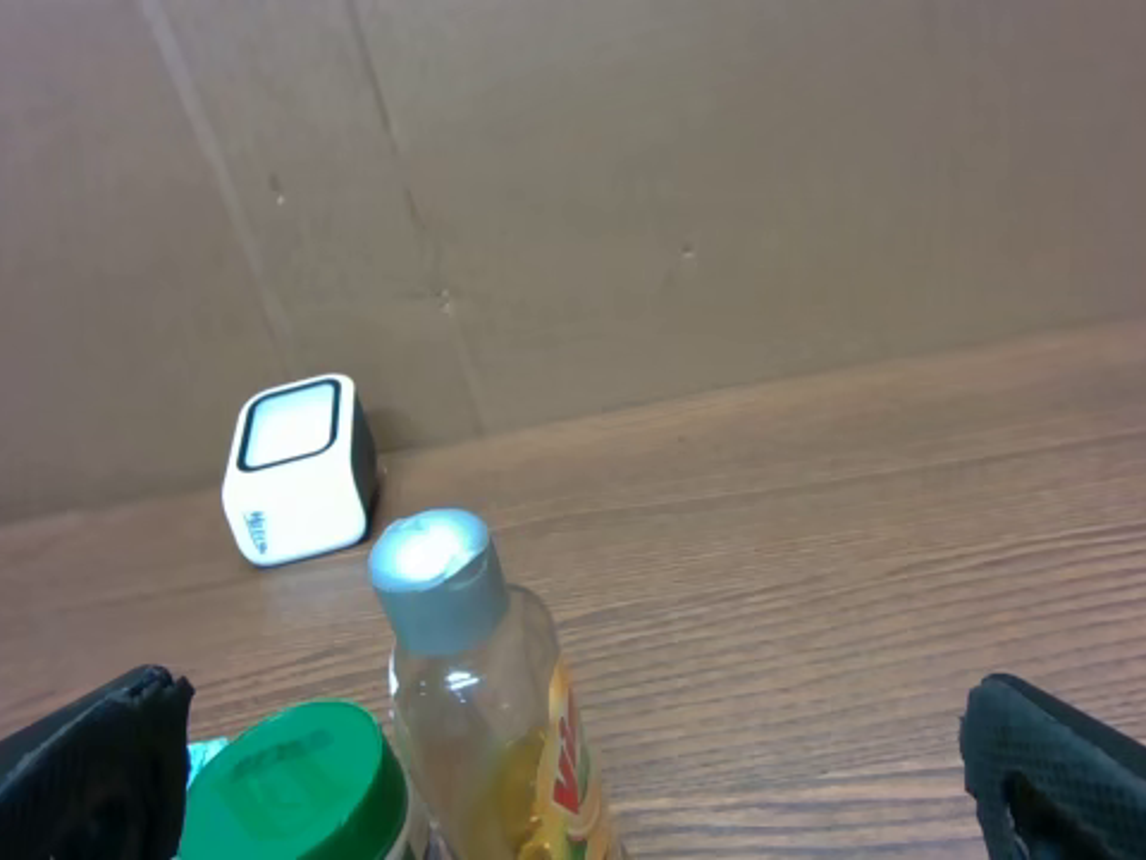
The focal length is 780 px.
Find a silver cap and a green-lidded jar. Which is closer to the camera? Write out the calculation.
Silver cap: at (435, 564), depth ≈ 18.4 cm
Green-lidded jar: at (302, 796), depth ≈ 23.3 cm
Depths: 18.4 < 23.3
Answer: silver cap
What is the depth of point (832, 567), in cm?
40.3
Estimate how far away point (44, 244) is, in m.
0.62
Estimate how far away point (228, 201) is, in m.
0.59
